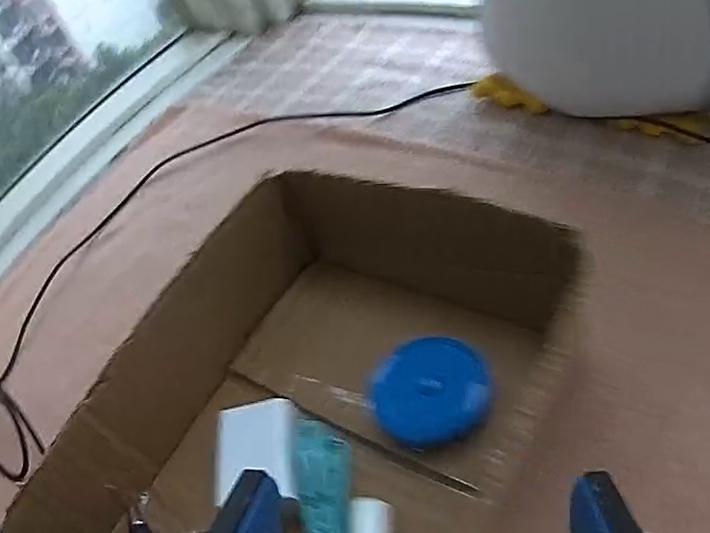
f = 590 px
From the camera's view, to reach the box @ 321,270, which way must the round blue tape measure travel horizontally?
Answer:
Left.
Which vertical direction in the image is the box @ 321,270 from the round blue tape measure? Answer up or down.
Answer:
Up.
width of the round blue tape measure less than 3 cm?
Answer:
No.
